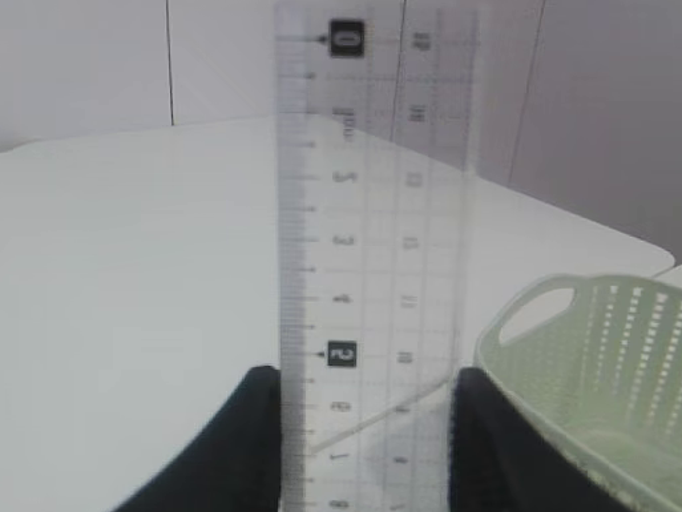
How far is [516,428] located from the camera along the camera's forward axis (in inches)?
3.70

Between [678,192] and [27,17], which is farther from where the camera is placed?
[678,192]

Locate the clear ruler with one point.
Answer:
(375, 277)

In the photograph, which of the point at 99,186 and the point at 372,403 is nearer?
the point at 372,403

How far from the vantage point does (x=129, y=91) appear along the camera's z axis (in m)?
0.837

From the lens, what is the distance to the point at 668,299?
0.342m

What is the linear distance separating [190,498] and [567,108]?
122.9 centimetres

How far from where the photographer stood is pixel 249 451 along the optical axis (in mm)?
91

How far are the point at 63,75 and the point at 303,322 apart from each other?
0.772m

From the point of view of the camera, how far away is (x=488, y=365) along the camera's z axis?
282 mm

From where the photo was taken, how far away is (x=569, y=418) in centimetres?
36.5

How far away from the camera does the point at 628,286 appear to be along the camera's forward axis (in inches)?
13.69

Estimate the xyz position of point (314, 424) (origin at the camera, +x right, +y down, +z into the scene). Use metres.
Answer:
(-0.005, 0.032, 0.124)

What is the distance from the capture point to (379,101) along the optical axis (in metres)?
0.102

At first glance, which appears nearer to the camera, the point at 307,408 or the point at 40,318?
the point at 307,408

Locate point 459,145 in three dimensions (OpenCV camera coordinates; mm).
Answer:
(19, -18, 103)

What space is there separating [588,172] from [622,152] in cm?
7.4

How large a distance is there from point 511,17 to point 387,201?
45.72 inches
